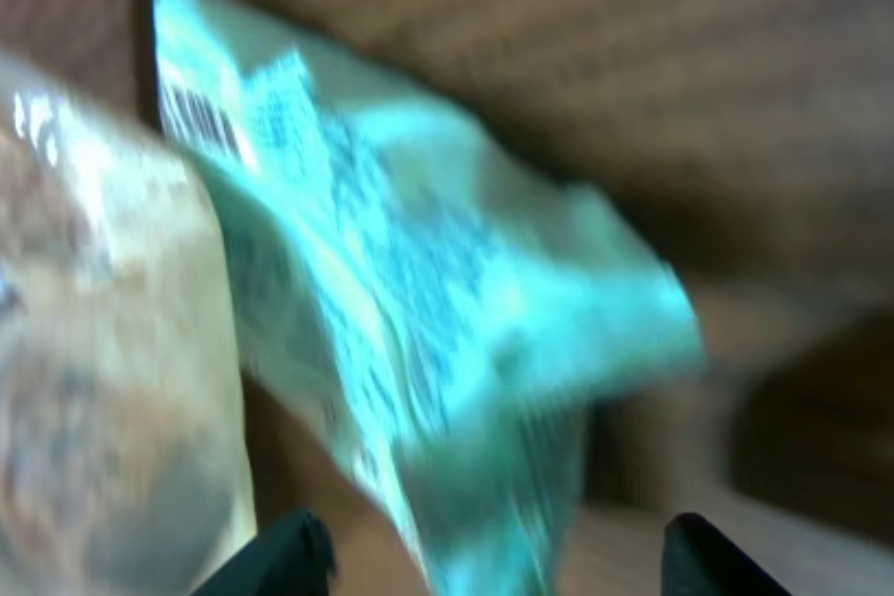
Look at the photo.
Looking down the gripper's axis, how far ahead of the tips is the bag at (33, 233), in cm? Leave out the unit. 4.8
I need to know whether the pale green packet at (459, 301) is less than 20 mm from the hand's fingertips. No
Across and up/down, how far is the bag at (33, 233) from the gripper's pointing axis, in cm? 8.7 left, 2.7 up
